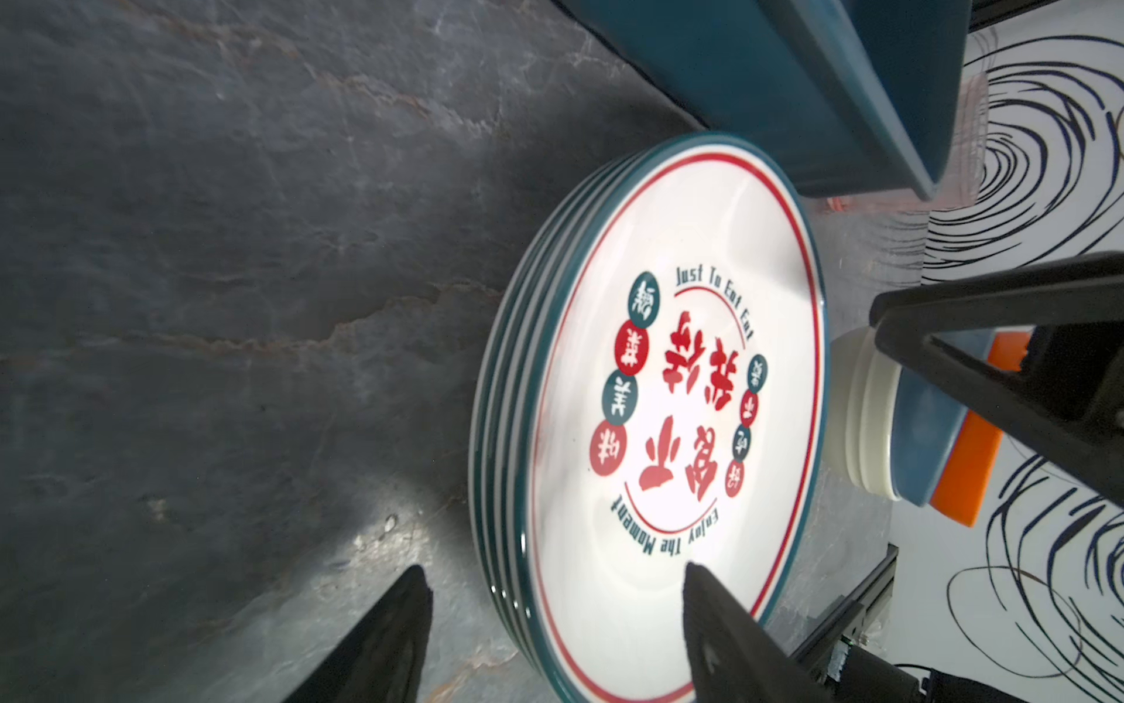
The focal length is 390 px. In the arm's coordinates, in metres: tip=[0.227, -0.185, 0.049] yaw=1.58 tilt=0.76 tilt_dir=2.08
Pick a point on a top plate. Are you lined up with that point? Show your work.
Top plate: pixel (669, 396)
Where the gripper would land if lowered straight down: (542, 575)
Gap right in the picture ≈ 0.080 m
Gap up in the picture ≈ 0.027 m
Picture right, in the arm's axes = (cos(yaw), sin(yaw)) = (cos(1.58), sin(1.58)) = (-0.009, 1.000)
Picture up, in the arm's axes = (-sin(yaw), cos(yaw)) = (-1.000, -0.009)
Move = gap right × picture right + gap up × picture up = 0.080 × (-0.009, 1.000) + 0.027 × (-1.000, -0.009) = (-0.028, 0.080) m
New position = tip + move = (0.227, -0.185) + (-0.028, 0.080) = (0.199, -0.105) m
Distance to move = √((-0.028)² + 0.080²) = 0.085 m
Lined up (within 0.02 m)? 0.085 ≥ 0.02, so no
